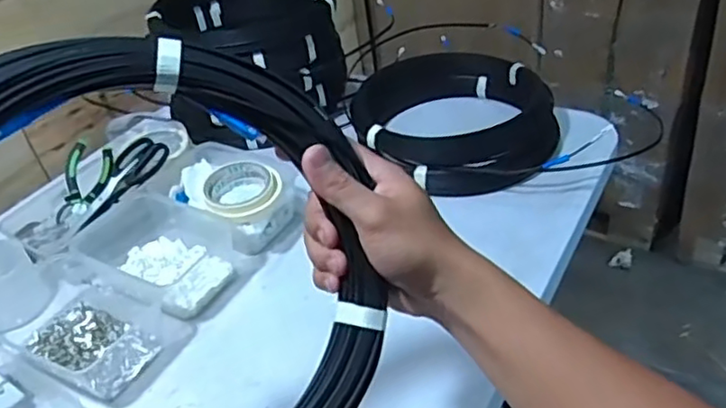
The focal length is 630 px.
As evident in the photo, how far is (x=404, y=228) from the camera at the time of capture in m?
0.379

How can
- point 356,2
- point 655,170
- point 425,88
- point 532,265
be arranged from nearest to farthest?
1. point 532,265
2. point 425,88
3. point 655,170
4. point 356,2

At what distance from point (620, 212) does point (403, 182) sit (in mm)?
1405

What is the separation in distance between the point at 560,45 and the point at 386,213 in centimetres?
123.5

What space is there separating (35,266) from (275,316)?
1.020ft

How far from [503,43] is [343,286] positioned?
123.4 cm

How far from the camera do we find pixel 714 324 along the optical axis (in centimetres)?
141.9

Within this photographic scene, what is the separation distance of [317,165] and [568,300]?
1.451 m

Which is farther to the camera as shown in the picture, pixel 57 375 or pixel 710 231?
pixel 710 231

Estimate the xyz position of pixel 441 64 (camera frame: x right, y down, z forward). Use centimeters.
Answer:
(11.8, -21.0, 95.2)

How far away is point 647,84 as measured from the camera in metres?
1.405

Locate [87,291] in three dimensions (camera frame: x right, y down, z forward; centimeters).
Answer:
(-32.5, 10.4, 76.0)

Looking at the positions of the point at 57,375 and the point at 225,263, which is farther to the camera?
the point at 225,263

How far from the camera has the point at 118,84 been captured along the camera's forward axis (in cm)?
36.9

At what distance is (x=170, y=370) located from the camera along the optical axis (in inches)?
26.42

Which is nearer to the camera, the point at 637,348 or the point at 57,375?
the point at 57,375

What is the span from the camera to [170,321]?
721 mm

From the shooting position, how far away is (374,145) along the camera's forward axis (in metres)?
0.844

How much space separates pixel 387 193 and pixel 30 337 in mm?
518

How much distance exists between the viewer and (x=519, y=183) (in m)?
0.805

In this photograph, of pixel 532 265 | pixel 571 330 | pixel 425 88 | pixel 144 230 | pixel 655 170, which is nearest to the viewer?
pixel 571 330

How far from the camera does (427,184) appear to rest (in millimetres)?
815

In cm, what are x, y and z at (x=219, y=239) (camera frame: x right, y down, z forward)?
(-18.3, 4.5, 81.9)
